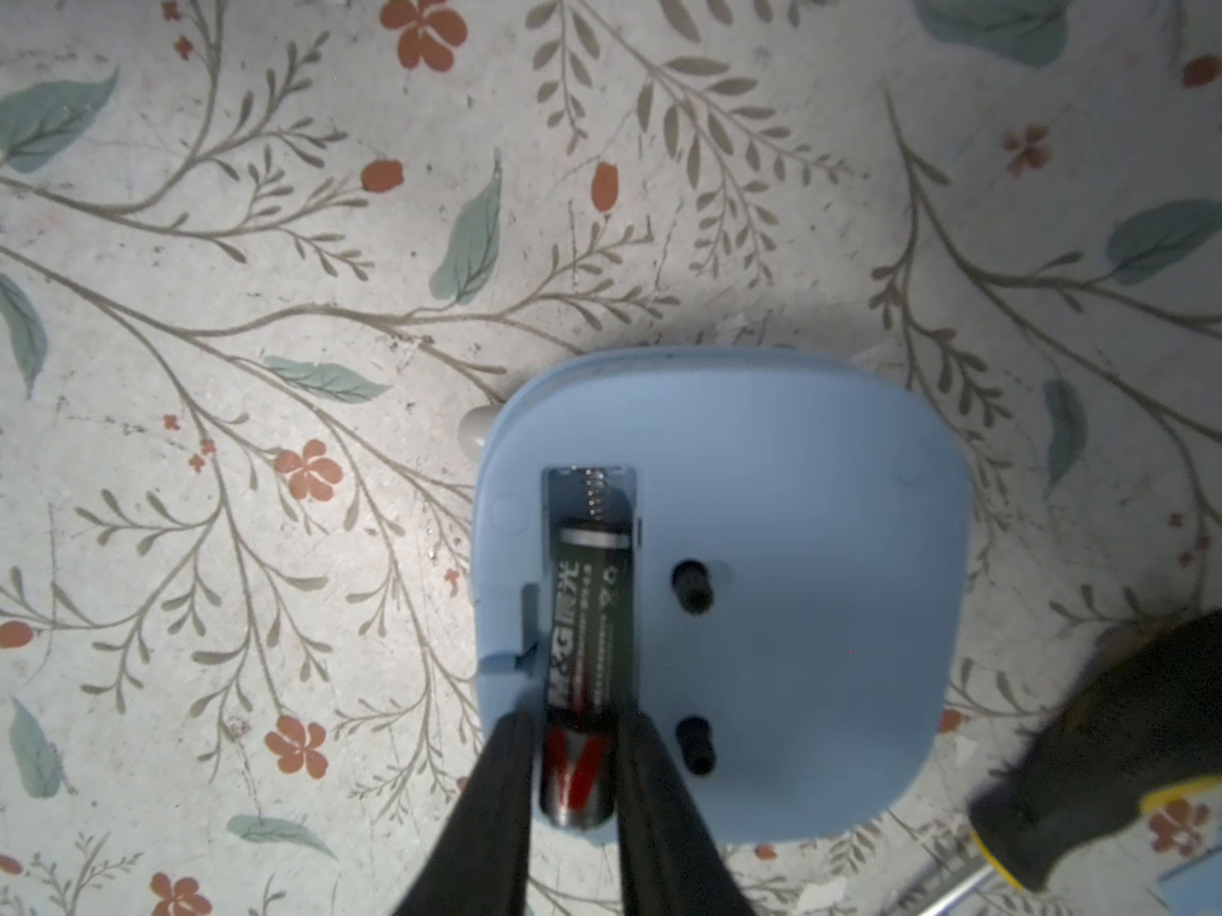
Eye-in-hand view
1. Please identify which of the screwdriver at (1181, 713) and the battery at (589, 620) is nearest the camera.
battery
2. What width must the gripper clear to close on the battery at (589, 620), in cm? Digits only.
1.5
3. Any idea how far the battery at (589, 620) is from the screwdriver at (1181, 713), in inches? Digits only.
5.6
